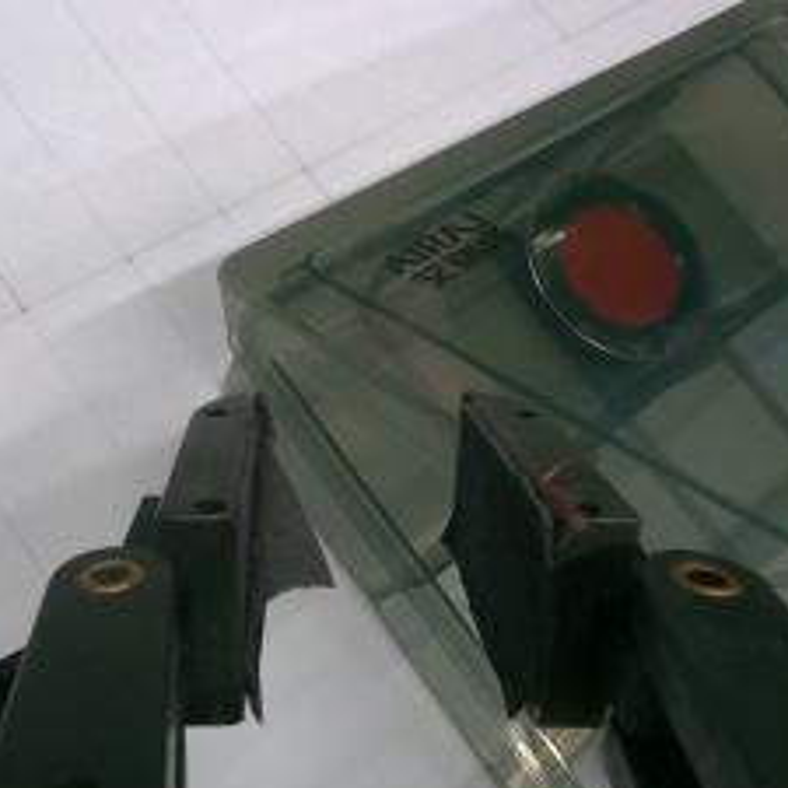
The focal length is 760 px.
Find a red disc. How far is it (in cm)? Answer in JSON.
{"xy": [618, 260], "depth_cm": 22.4}
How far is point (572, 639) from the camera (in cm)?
7.7
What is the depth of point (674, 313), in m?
0.22
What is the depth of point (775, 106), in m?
0.23
